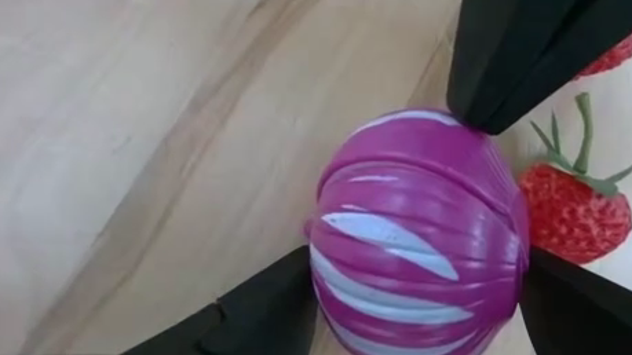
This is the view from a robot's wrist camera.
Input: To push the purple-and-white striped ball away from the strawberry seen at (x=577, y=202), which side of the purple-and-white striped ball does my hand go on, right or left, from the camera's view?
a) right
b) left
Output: a)
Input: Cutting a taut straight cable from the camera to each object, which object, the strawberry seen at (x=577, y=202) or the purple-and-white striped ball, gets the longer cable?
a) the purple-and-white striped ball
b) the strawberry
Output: b)
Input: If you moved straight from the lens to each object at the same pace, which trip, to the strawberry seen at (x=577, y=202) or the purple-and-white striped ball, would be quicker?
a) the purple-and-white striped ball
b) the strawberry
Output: a)
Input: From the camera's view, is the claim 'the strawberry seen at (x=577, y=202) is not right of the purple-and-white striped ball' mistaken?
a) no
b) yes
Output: b)
